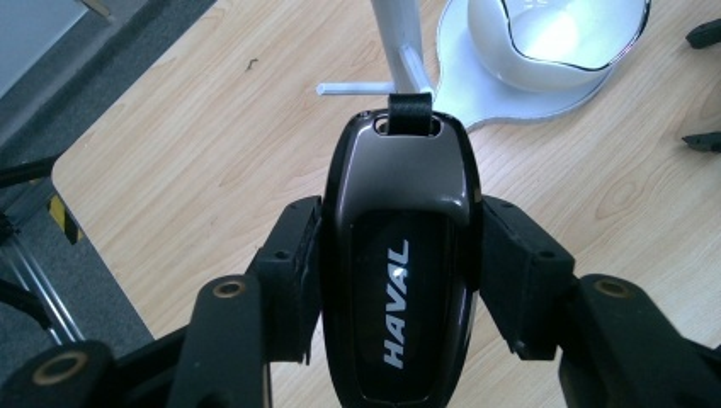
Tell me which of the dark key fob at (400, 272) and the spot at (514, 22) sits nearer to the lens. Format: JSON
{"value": "dark key fob at (400, 272)"}
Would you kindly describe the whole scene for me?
A black gripper holds a dark, glossy key fob marked HAVAL above a light wood-grain tabletop. Near the top of the view are a white rounded object with a shiny dark rim and a white upright with a short peg. Grey flooring is visible beyond the table's edge on the left.
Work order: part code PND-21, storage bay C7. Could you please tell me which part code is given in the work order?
The part code given is PND-21.
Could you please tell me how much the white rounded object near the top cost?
I'm sorry, but I can't tell its price from a photo.
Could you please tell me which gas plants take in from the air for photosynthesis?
Plants take in carbon dioxide for photosynthesis.
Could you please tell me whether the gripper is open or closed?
The gripper is closed around an object, with its fingers holding it from both sides.
